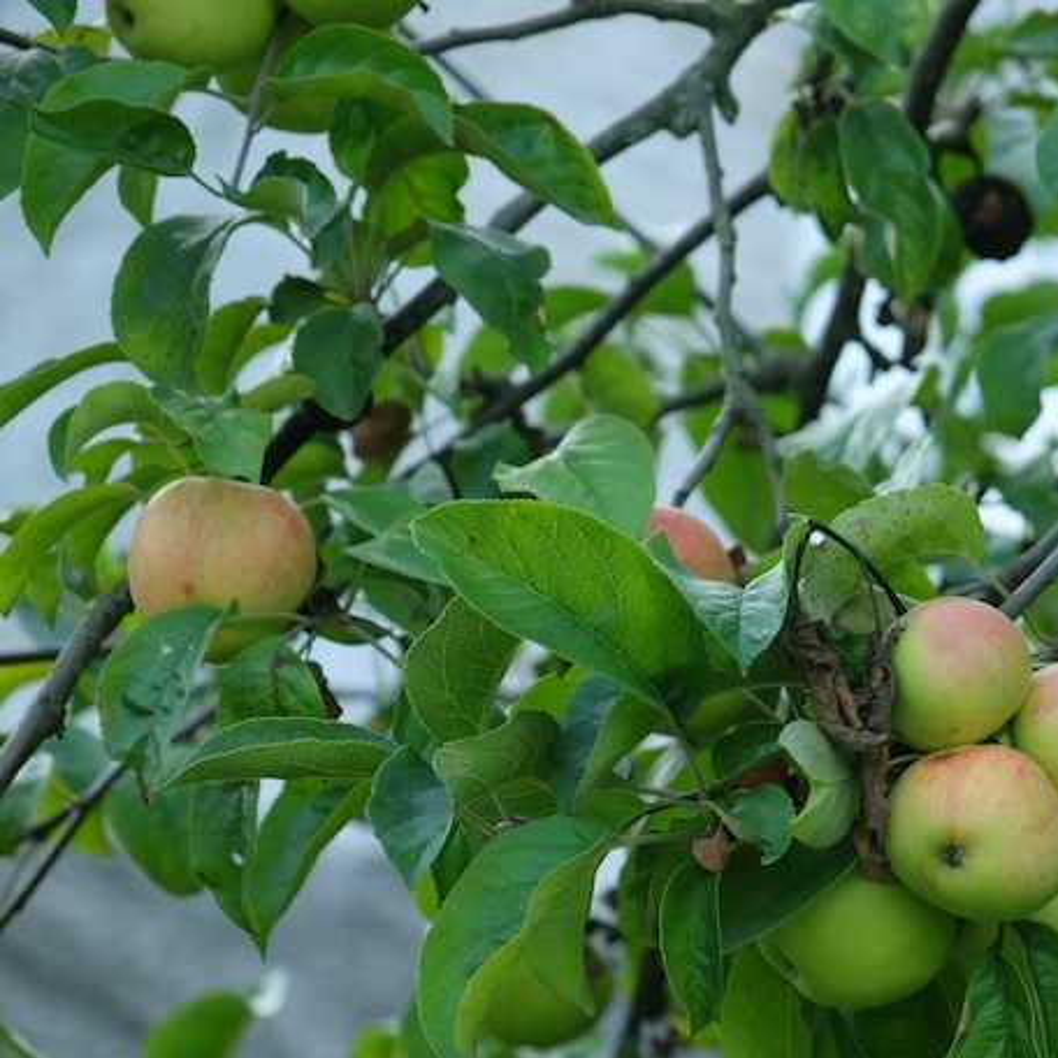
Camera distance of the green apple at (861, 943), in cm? 97.5cm
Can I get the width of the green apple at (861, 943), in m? 0.062m
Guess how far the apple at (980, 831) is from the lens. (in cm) 92.0cm
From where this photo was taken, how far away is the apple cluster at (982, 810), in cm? 92.2cm
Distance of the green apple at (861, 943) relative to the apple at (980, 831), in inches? 2.9in
